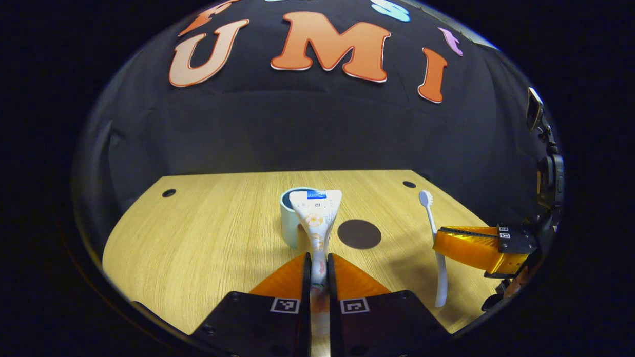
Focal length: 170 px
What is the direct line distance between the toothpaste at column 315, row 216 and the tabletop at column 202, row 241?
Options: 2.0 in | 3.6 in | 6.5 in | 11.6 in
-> 11.6 in
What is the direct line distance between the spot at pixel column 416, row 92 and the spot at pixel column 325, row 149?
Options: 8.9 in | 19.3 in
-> 19.3 in
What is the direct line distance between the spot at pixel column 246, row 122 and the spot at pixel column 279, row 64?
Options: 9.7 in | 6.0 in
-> 9.7 in
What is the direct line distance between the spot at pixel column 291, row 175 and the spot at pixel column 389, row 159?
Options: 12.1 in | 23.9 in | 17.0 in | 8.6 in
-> 17.0 in
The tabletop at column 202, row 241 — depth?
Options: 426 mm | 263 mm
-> 263 mm
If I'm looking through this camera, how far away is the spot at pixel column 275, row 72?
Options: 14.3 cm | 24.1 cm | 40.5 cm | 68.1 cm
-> 40.5 cm
